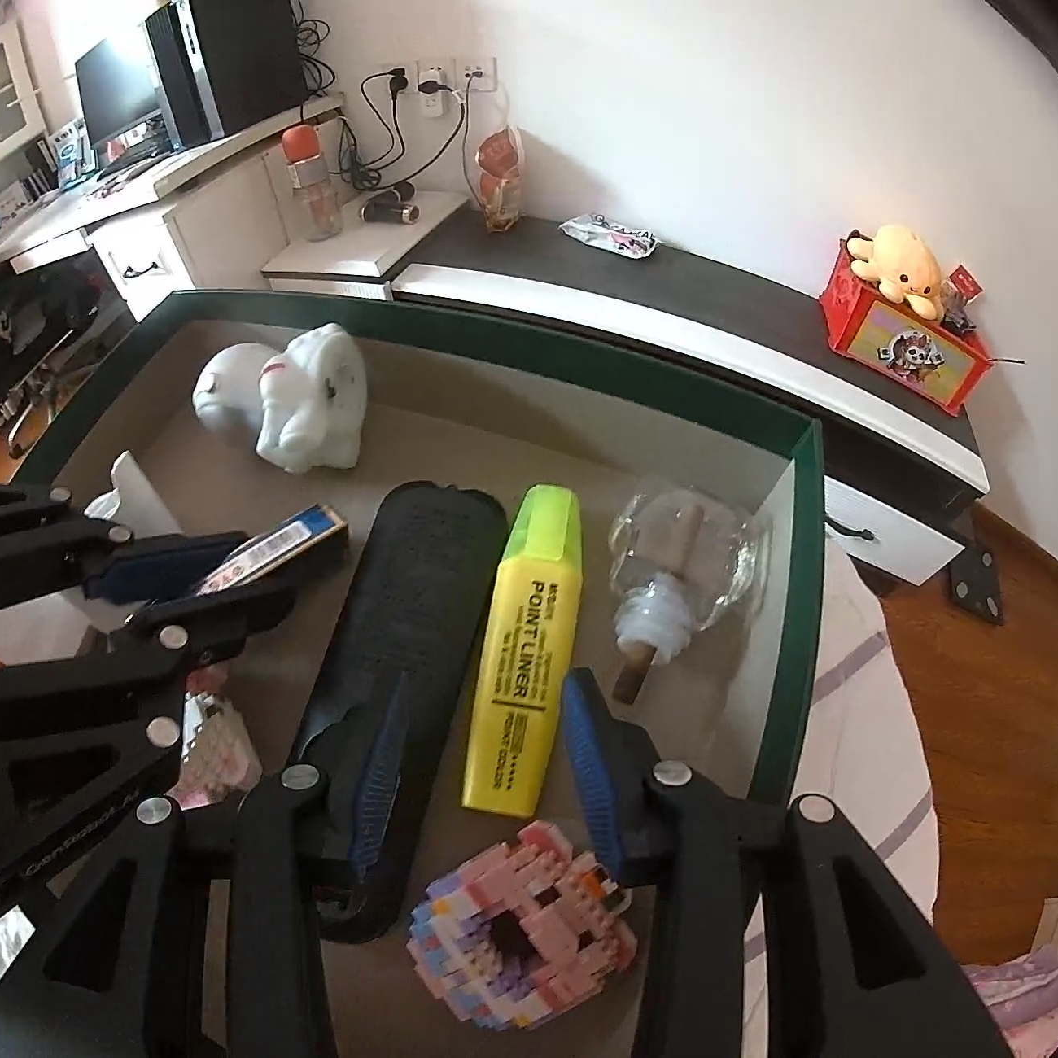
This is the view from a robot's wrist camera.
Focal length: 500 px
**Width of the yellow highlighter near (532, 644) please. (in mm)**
My estimate is 26 millimetres.

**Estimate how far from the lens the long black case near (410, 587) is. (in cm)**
15.5 centimetres, roughly.

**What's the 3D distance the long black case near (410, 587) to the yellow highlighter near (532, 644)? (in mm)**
They're about 42 millimetres apart.

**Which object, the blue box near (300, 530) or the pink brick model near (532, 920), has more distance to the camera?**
The blue box sits farther back.

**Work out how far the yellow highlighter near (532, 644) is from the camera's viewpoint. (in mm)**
The depth is 142 millimetres.

